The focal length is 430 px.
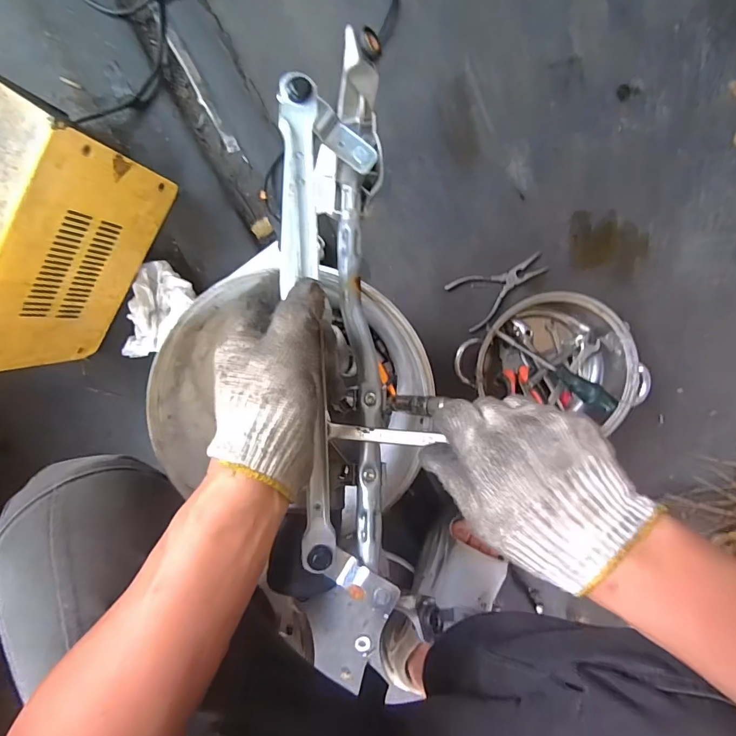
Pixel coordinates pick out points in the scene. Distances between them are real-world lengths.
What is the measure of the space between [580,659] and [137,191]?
67.9cm

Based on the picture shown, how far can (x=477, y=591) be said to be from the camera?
60.6 cm

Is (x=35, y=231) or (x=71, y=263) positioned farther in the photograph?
(x=71, y=263)

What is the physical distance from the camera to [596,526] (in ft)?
0.790

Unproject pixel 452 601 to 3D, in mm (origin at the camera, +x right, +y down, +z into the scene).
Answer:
(117, 325, 604)

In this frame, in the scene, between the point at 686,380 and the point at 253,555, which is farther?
the point at 686,380

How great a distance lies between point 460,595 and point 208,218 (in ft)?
2.100

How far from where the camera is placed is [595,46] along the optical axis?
2.066 feet

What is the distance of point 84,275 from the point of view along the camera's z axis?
564 millimetres

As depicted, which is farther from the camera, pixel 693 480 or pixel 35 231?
pixel 693 480

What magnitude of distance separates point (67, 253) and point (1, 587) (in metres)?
0.375

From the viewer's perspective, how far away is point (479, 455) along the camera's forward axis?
26.4 centimetres

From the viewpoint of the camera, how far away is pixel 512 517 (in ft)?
0.822

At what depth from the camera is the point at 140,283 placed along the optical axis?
0.644 metres

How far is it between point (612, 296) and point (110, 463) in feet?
2.344

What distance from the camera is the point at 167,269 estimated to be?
25.80 inches

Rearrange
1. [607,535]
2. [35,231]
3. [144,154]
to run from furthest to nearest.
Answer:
[144,154]
[35,231]
[607,535]

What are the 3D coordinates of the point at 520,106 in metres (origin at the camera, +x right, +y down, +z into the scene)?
(0.222, -0.380, 0.631)

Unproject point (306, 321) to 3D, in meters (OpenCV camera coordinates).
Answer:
(-0.039, -0.030, 0.274)

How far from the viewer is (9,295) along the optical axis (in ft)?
1.604

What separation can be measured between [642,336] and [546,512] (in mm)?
562

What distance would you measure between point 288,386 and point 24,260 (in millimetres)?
415

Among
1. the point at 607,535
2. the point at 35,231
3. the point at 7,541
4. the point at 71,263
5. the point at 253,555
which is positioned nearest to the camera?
the point at 607,535
